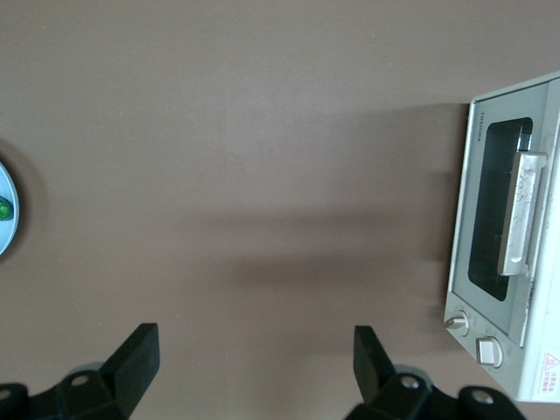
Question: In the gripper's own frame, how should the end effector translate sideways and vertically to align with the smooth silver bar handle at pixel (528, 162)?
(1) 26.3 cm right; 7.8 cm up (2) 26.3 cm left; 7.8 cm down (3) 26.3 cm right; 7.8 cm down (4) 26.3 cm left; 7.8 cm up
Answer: 1

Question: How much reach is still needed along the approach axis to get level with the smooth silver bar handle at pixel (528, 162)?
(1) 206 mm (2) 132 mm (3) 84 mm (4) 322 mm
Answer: 1

